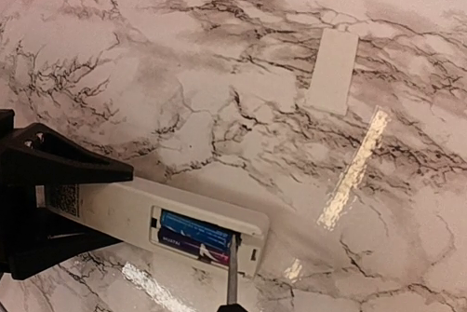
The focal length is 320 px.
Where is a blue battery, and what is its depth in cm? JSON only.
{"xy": [207, 234], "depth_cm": 16.4}
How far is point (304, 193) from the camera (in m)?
0.179
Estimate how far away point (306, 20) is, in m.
0.191
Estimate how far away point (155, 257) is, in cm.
20.0
